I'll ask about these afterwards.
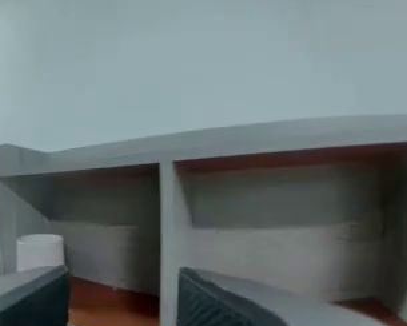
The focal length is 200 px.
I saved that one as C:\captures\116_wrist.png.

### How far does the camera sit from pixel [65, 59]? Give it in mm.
402 millimetres.

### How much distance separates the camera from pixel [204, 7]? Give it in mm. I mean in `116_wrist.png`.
365 millimetres.

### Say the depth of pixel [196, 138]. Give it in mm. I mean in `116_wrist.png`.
318 millimetres.

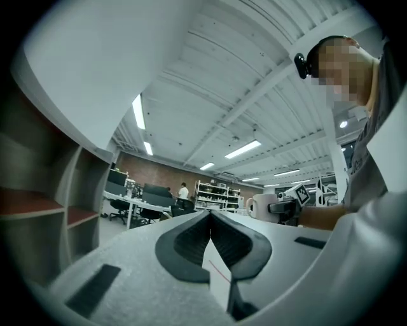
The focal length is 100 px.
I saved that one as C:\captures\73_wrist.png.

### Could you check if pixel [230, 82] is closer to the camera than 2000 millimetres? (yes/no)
Yes.

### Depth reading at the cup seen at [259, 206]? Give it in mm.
267 millimetres.

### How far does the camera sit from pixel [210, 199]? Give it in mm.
4713 millimetres.

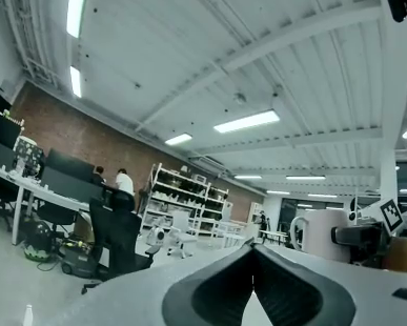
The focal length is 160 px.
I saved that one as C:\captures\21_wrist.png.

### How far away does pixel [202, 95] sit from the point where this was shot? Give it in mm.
2651 millimetres.

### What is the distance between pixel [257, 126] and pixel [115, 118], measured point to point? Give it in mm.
4159 millimetres.

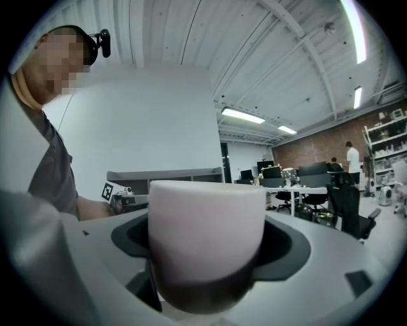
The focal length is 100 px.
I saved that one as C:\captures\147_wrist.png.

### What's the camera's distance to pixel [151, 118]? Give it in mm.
795 millimetres.

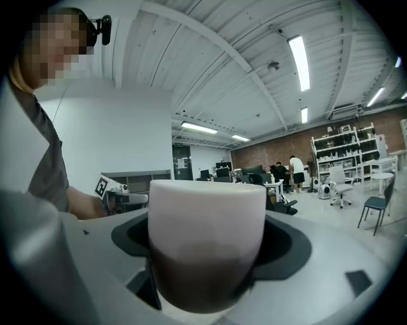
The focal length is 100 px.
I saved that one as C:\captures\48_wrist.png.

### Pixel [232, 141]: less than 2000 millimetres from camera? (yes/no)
No.

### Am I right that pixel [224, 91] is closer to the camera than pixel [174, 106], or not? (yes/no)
Yes.

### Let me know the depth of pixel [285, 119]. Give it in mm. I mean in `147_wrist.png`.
2552 millimetres.

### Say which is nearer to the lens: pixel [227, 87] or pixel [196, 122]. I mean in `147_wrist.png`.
Pixel [196, 122].

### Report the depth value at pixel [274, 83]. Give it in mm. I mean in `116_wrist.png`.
329 millimetres.

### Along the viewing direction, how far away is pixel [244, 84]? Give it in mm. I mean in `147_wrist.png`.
1471 millimetres.

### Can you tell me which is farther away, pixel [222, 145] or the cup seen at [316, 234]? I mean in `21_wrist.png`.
Pixel [222, 145].

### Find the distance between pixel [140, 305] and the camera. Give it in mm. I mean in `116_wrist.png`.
271 millimetres.

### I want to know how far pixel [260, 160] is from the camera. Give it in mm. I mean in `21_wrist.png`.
4328 millimetres.

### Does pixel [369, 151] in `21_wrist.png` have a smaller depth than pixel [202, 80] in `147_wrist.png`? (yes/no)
No.

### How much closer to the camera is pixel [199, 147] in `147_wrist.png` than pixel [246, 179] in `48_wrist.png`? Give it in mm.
1569 millimetres.

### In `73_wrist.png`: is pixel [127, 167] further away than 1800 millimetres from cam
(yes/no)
Yes.

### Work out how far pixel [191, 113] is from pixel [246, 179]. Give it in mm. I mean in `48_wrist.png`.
2371 millimetres.

